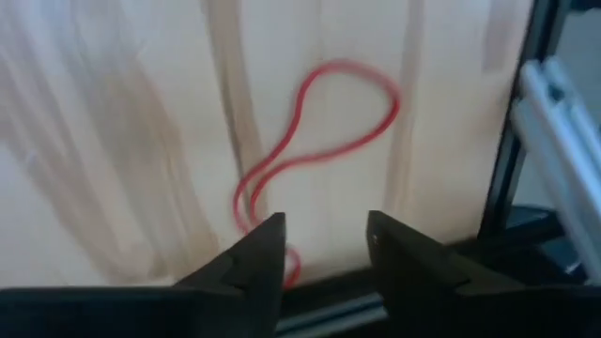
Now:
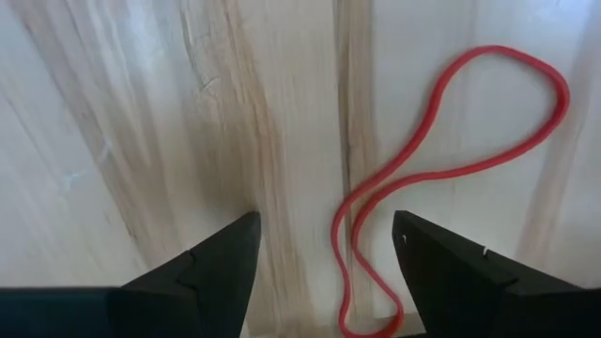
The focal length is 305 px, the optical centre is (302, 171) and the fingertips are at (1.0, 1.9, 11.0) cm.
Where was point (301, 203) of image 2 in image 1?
[206, 187]
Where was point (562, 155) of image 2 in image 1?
[403, 138]
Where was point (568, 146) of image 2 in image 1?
[406, 132]
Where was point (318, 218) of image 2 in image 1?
[221, 197]
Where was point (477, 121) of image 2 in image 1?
[336, 118]
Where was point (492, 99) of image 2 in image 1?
[345, 102]
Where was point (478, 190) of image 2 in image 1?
[345, 167]
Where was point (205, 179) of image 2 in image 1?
[119, 169]
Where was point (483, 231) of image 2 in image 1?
[354, 196]
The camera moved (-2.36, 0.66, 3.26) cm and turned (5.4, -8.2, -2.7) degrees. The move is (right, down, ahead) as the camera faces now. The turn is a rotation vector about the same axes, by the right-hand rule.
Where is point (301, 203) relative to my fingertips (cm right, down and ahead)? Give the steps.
In image 1: (206, 187)
Lens distortion: small
Corrected for the turn = (206, 187) rotated by (-5.4, 8.2, 2.7) degrees = (250, 212)
Shift in x = 250 - 301 = -51 px
Pixels from centre = 250 - 302 = -52 px
Depth = (focal length × move right - pixels from centre × move ahead) / shift = (305 × (-2.36) - (-52) × 3.26) / (-51) = (-719.8 - (-169.52)) / (-51) = -550.28 / (-51) = 10.8 cm
Right of the camera = (x - centre x) × depth / focal length = (301 - 302) × 10.8 / 305 = 0.0 cm
Down from the camera = (y - centre y) × depth / focal length = (203 - 171) × 10.8 / 305 = 1.1 cm
From the fingertips = (right, down, depth) - fingertips = (0.0, 1.1, 10.8) - (1.0, 1.9, 11.0) = (-1.0, -0.8, -0.2) cm
Between the fingers? yes
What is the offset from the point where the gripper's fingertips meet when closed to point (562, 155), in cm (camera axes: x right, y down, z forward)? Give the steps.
In image 1: (403, 138)
Lens distortion: small
Corrected for the turn = (403, 138) rotated by (-5.4, 8.2, 2.7) degrees = (454, 172)
Shift in x = 454 - 562 = -108 px
Pixels from centre = 454 - 302 = 152 px
Depth = (focal length × move right - pixels from centre × move ahead) / shift = (305 × (-2.36) - 152 × 3.26) / (-108) = (-719.8 - 495.52) / (-108) = -1215.32 / (-108) = 11.3 cm
Right of the camera ≈ 9.8 cm
Down from the camera ≈ -0.6 cm
From the fingertips = (right, down, depth) - fingertips = (9.8, -0.6, 11.3) - (1.0, 1.9, 11.0) = (8.8, -2.5, 0.3) cm
Between the fingers? no
